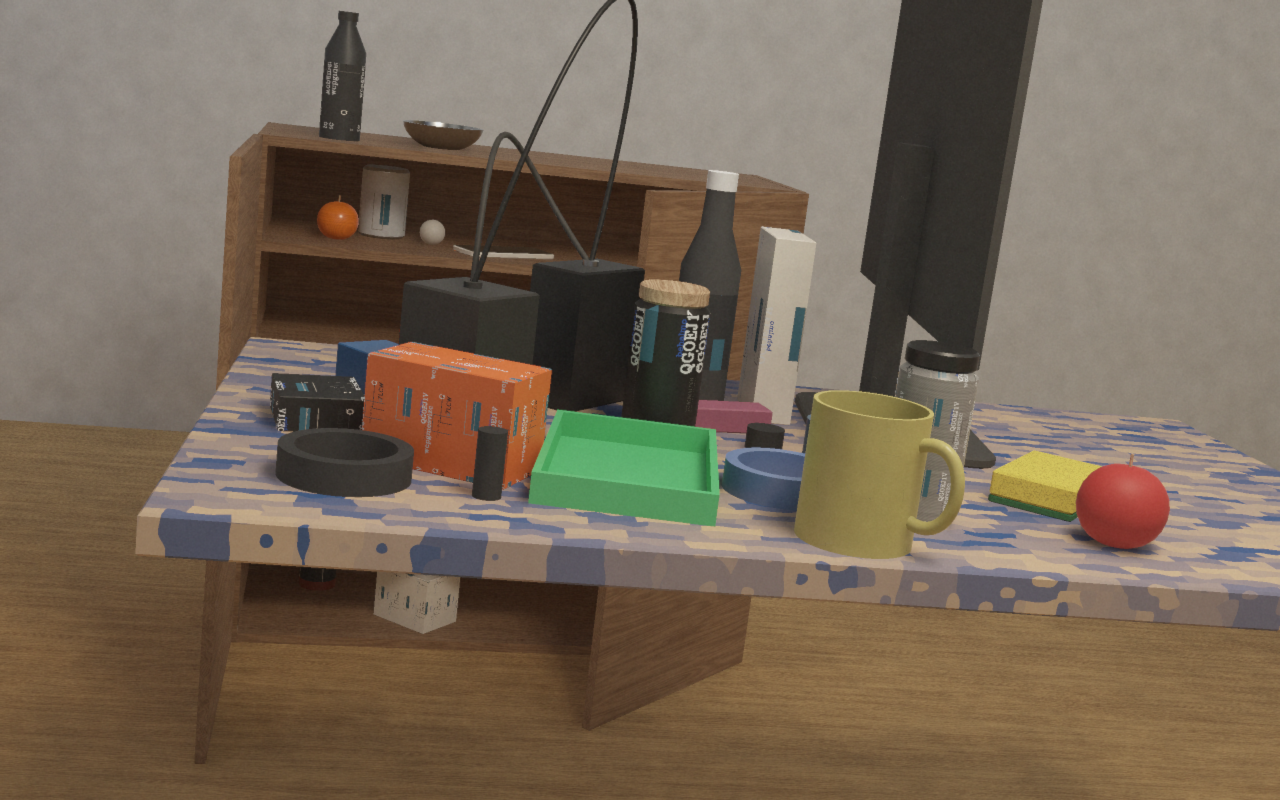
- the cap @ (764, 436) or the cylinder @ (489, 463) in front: The cylinder.
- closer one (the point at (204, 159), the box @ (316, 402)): The box @ (316, 402).
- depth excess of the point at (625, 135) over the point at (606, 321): 2.06 m.
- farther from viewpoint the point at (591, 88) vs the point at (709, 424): The point at (591, 88).
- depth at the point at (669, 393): 1.30 m.
